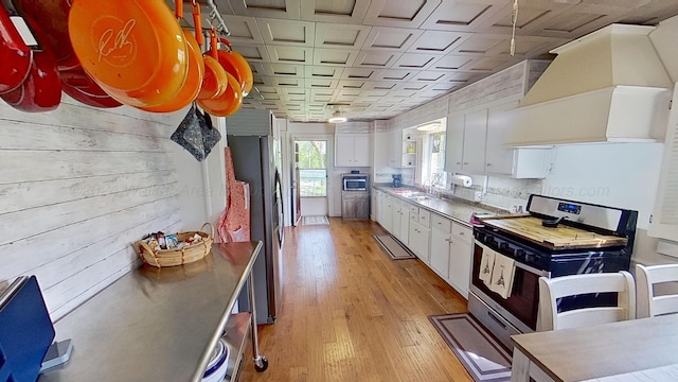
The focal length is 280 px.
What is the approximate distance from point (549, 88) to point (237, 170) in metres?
2.52

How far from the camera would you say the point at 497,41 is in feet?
6.66

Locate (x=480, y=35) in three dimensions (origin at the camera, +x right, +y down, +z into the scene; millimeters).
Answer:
(976, -1071, 1916)

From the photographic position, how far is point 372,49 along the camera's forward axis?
85.2 inches

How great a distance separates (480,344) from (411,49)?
242cm

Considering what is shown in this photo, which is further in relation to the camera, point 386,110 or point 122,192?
point 386,110

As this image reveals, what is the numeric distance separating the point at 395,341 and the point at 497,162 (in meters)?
1.93

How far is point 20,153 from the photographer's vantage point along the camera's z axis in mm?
866

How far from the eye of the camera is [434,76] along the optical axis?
9.52 feet

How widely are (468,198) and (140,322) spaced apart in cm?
374

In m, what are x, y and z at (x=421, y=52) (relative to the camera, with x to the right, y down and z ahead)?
(0.66, -1.12, 2.24)

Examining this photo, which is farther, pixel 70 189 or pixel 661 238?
pixel 661 238

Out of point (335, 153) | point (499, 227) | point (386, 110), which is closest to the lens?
point (499, 227)

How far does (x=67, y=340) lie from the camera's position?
2.77ft

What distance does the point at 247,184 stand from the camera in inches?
89.9

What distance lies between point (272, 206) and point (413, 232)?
7.86 feet

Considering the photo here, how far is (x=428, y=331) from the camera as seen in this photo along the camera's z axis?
2418 millimetres

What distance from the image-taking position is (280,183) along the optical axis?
3.12 meters

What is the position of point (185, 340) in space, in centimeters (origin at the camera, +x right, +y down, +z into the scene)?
(-48, 47, 87)

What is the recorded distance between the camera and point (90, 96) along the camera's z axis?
0.79 meters

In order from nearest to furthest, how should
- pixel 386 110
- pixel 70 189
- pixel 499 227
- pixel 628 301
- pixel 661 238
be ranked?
pixel 70 189 → pixel 628 301 → pixel 661 238 → pixel 499 227 → pixel 386 110

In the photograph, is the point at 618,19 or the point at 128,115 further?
the point at 618,19

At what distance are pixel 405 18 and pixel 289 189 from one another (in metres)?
4.52
